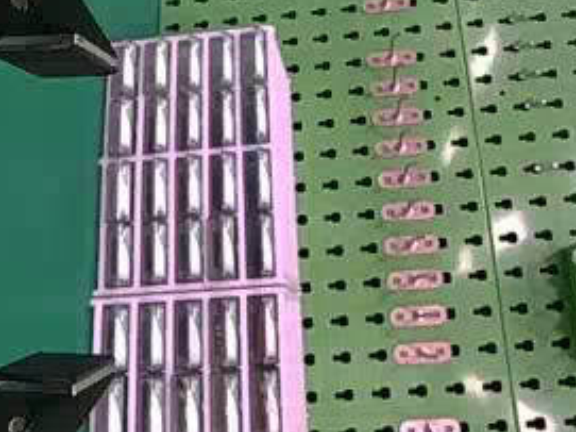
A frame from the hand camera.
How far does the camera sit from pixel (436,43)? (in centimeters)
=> It's about 70.8 cm away.
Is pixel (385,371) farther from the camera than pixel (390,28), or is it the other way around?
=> Pixel (390,28) lies farther out.
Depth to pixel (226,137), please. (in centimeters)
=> 55.8 cm from the camera.
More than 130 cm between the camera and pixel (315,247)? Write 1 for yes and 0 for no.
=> 0
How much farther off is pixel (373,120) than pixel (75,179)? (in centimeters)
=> About 16.0 cm.
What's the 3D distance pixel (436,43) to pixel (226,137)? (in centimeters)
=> Around 38.7 cm.
